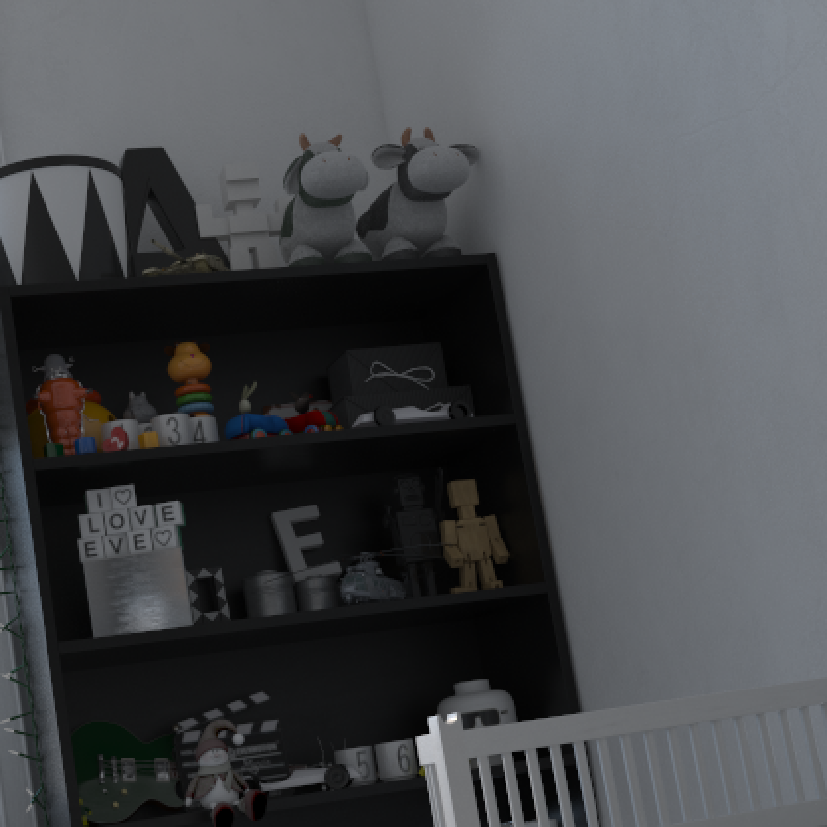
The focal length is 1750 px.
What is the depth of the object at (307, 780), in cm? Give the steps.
Edges: (251, 786), (351, 775)
Actual span ~ 17.3 cm
Apparent span = sqrt((351 - 251)**2 + (786 - 775)**2) = 101 px
Depth = focal length * actual span / apparent span = 1750 * 17.3 / 101 = 299.8 cm
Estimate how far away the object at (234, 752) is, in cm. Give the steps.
Edges: (173, 773), (279, 735)
Actual span ~ 20.1 cm
Apparent span = sqrt((279 - 173)**2 + (773 - 735)**2) = 113 px
Depth = focal length * actual span / apparent span = 1750 * 20.1 / 113 = 311.3 cm
